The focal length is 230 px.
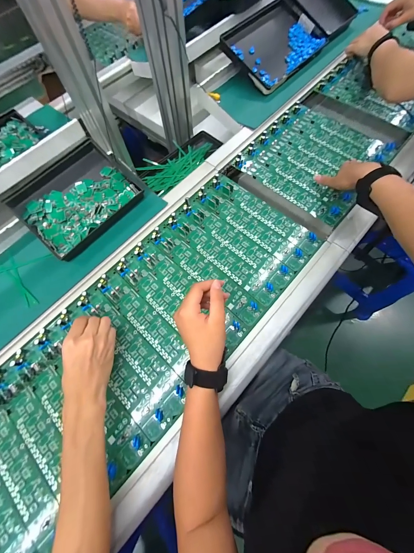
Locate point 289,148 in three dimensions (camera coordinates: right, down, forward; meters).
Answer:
(0.204, -0.321, 0.570)

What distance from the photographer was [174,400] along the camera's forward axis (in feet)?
1.230

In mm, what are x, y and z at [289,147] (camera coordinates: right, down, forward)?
(205, -323, 571)

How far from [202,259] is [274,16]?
81.1cm

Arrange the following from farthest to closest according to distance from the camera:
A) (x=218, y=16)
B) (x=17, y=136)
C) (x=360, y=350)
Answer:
(x=360, y=350) > (x=218, y=16) > (x=17, y=136)

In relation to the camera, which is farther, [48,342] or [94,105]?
[94,105]

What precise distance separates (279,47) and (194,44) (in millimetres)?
263

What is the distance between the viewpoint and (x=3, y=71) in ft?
2.496

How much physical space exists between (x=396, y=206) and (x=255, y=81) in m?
0.529

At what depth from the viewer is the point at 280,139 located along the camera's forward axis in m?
0.580

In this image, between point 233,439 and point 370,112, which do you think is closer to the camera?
point 233,439

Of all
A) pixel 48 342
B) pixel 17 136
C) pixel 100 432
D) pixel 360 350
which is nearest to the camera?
pixel 100 432

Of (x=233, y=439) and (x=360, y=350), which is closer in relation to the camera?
(x=233, y=439)

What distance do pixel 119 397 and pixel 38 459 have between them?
5.70 inches

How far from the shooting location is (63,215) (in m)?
0.468

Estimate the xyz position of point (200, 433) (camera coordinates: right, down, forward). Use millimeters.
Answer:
(-10, 201, 294)

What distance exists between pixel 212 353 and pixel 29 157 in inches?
25.70

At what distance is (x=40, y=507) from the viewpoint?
12.96 inches

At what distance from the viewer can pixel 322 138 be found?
579mm

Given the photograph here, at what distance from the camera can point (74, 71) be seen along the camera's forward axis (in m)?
0.407

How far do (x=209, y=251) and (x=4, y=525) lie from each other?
1.736 ft

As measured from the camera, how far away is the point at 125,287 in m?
0.450

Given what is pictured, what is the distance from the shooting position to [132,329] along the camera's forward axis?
418 mm
